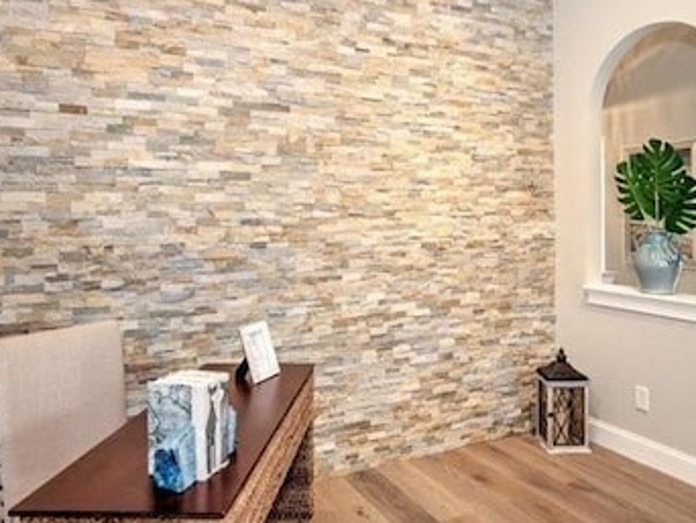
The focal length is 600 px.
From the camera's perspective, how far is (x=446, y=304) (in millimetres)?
3342

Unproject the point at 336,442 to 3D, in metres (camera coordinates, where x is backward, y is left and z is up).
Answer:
(-3.13, 0.05, -0.90)

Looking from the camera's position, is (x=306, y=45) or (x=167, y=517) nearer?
(x=167, y=517)

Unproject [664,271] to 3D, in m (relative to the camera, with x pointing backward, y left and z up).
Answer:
(-3.06, -1.66, -0.05)

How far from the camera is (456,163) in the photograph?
330 cm

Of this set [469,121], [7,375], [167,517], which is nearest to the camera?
[167,517]

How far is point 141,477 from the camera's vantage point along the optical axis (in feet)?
4.78

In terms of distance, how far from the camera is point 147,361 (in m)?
2.77

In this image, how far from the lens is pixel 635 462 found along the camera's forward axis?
10.3ft

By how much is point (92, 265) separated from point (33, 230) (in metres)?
0.27

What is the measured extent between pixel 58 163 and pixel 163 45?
69cm

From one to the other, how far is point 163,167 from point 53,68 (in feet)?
1.97

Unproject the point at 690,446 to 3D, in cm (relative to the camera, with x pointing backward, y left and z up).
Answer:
(-289, -166, -88)

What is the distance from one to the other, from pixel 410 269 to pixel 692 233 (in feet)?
6.30

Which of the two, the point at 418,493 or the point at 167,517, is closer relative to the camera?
the point at 167,517

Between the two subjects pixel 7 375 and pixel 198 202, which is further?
pixel 198 202

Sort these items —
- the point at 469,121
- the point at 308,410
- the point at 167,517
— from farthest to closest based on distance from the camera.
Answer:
the point at 469,121
the point at 308,410
the point at 167,517

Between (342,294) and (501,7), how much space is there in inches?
74.8

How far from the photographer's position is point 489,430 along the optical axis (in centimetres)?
350

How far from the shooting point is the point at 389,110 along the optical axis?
10.3 feet

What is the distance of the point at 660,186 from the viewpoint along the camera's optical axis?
3015 millimetres

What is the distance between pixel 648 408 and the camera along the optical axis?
310 centimetres

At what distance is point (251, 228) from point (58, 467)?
4.17 ft
